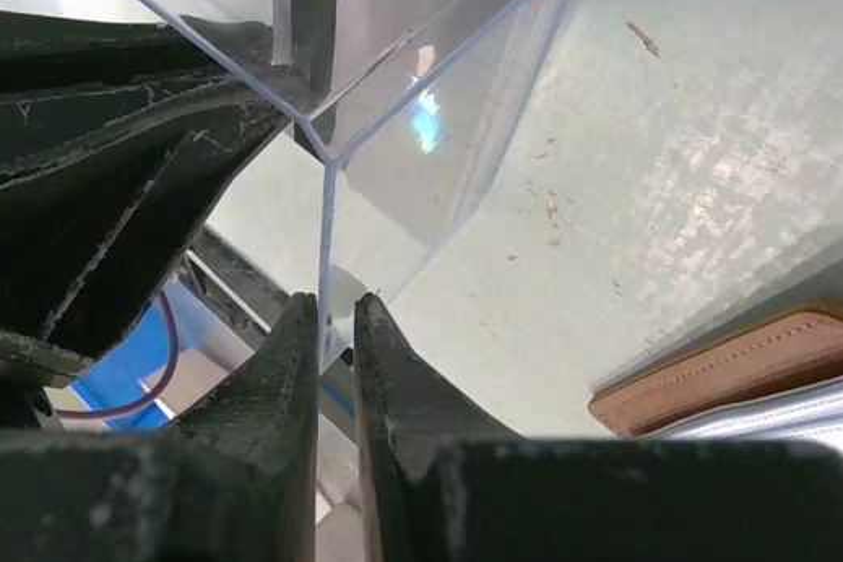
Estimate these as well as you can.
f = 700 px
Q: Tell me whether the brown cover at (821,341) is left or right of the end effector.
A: I'm going with right.
